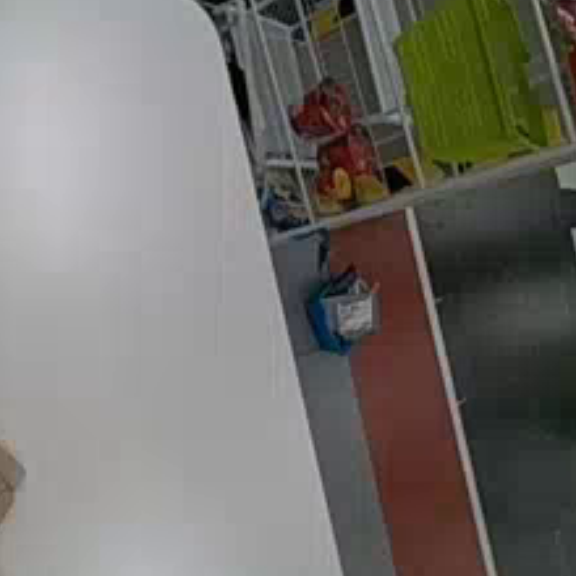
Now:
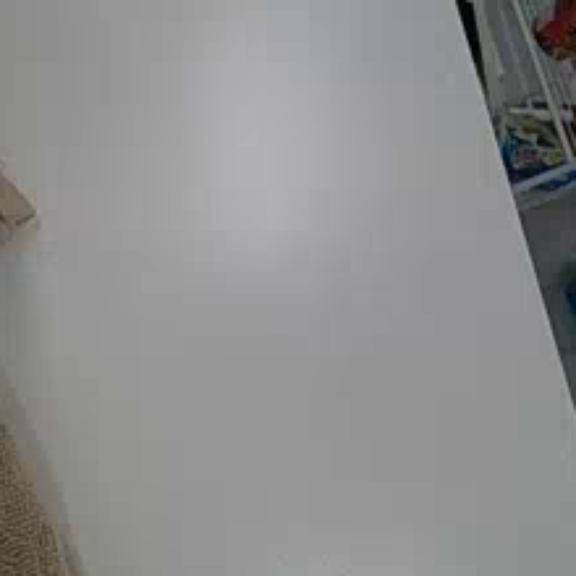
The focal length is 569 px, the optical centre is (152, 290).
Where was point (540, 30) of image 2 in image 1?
[294, 116]
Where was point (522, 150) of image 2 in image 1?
[279, 205]
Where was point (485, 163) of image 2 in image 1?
[278, 343]
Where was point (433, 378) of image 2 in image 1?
[251, 504]
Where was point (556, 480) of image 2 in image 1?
[314, 549]
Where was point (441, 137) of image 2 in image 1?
[254, 331]
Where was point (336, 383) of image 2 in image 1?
[200, 526]
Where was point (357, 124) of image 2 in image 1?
[207, 335]
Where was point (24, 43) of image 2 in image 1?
out of view
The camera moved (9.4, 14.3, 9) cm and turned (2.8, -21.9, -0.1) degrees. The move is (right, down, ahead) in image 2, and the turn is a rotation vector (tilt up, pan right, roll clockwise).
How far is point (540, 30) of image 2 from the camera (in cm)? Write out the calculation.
Match in image 1: (294, 116)
Lens distortion: too large to triangulate
Depth by eye ≈ 109.9 cm
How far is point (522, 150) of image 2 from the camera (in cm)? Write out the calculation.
Match in image 1: (279, 205)
Lens distortion: small
With the camera's turn undone = (279, 205) rotated by (-2.8, 21.9, 0.1) degrees = (541, 221)
Shift in y = 221 − 150 = 71 px
Pixels from centre = 221 − 290 = -69 px
Depth = (focal length × move down − pixels from centre × move ahead) ÷ shift = (569 × 14.3 − (-69) × 9) ÷ 71 = (8136.7 − (-621)) ÷ 71 = 8757.7 ÷ 71 = 123.3 cm
